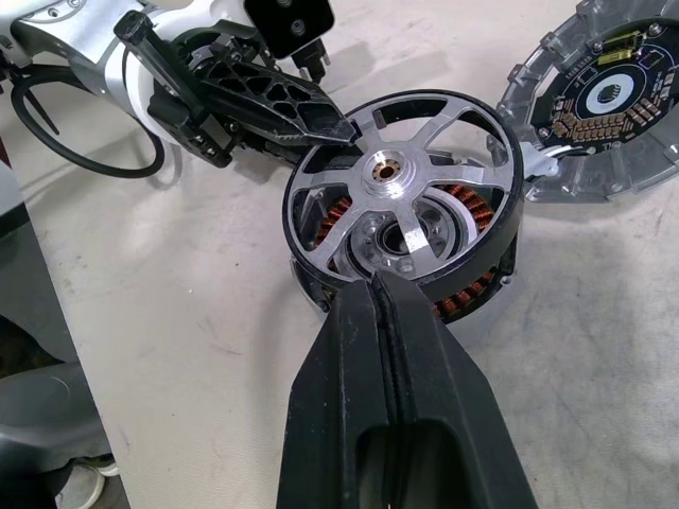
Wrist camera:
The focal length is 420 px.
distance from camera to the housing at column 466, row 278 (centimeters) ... 12.4
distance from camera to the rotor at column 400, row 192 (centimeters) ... 13.6
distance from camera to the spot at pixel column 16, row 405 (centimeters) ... 35.4
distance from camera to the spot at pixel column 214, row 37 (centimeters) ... 18.5
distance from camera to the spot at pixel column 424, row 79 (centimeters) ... 24.7
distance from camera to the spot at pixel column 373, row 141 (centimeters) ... 14.9
